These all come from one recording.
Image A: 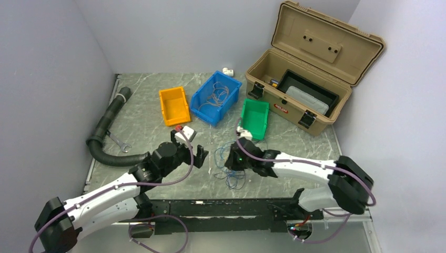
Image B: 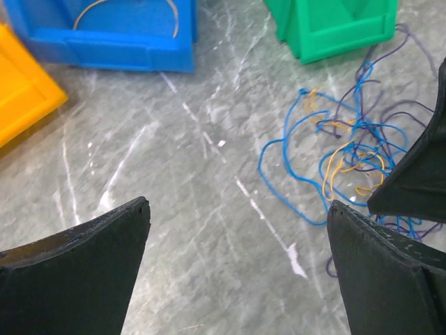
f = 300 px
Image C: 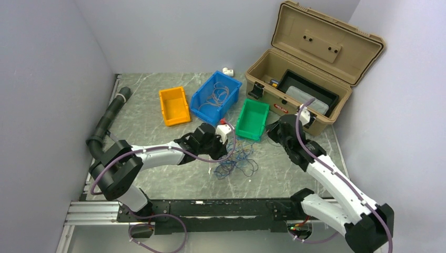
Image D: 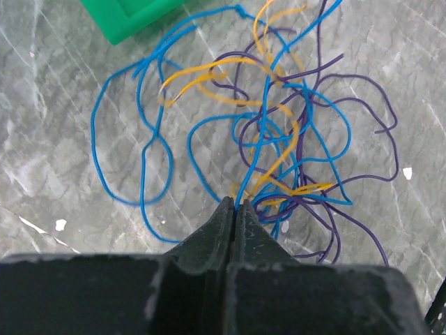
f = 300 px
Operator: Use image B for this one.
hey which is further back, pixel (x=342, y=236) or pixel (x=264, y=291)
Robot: pixel (x=264, y=291)
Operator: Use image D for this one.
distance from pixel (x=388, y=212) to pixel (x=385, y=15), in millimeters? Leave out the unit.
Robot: 153
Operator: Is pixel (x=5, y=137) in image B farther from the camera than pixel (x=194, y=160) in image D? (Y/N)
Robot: Y
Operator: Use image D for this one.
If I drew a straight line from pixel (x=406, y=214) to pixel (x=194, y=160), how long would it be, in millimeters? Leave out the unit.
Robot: 164
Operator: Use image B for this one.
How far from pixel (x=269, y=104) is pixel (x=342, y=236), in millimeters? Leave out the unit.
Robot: 227
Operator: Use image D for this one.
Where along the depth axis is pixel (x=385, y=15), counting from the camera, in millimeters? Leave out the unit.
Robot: 224
